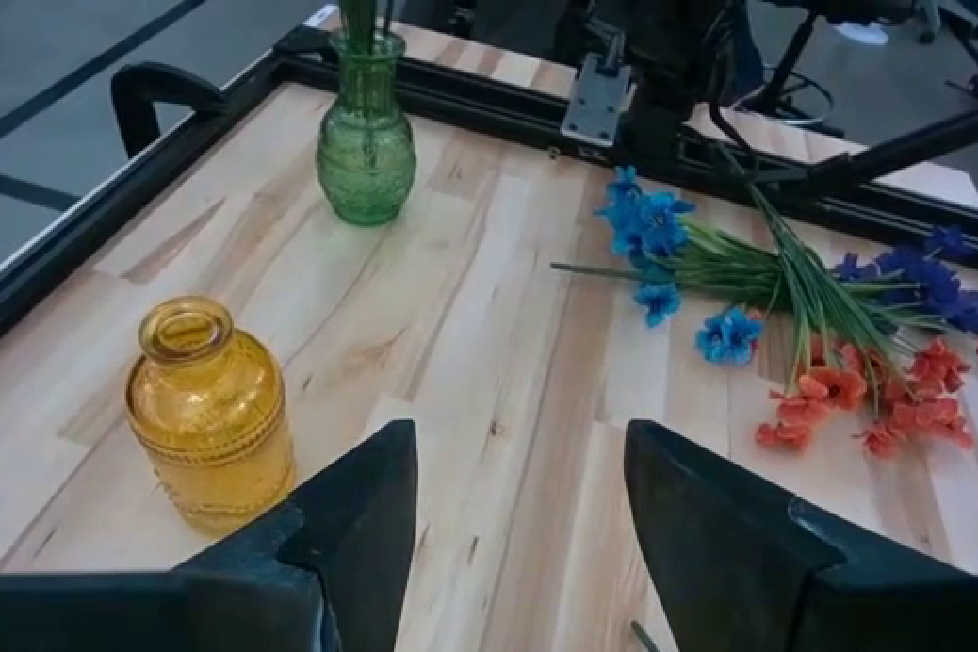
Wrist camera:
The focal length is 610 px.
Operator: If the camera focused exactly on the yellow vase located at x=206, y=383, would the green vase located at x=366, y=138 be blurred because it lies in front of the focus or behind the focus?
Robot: behind the focus
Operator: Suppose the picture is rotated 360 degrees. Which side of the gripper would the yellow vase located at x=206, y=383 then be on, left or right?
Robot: left
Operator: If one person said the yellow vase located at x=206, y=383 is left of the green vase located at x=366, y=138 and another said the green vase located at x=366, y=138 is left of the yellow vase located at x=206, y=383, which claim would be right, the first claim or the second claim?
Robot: the first claim
